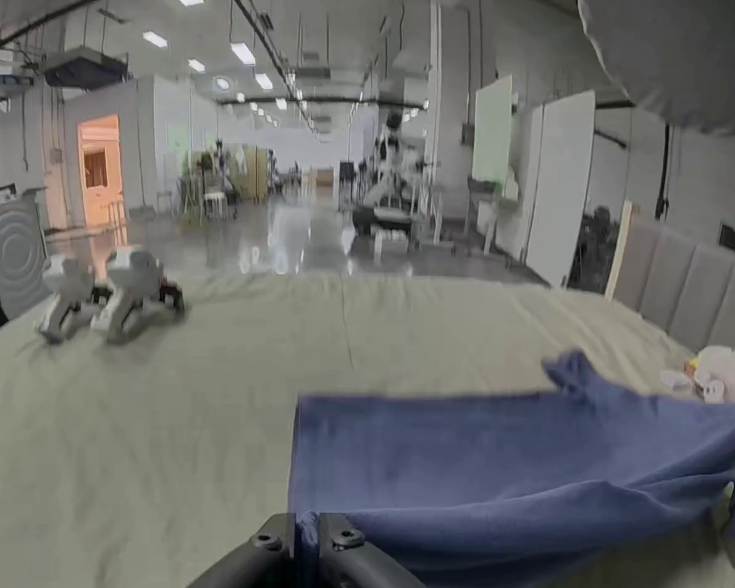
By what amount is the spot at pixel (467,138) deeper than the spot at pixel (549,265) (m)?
The depth gap between the spot at pixel (549,265) and the farther spot at pixel (467,138) is 2.30 m.
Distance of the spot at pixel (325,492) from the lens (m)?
Relative to the camera, the spot at pixel (325,492) sits at a depth of 0.30 m.
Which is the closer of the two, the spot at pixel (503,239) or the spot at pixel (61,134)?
When the spot at pixel (503,239) and the spot at pixel (61,134) are compared by distance to the camera, the closer is the spot at pixel (503,239).
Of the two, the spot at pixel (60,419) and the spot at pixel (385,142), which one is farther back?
Of the spot at pixel (60,419) and the spot at pixel (385,142), the more distant from the viewpoint is the spot at pixel (385,142).
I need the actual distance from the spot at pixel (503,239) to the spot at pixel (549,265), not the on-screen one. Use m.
The distance of the spot at pixel (503,239) from the spot at pixel (549,265) is about 1.14 m.
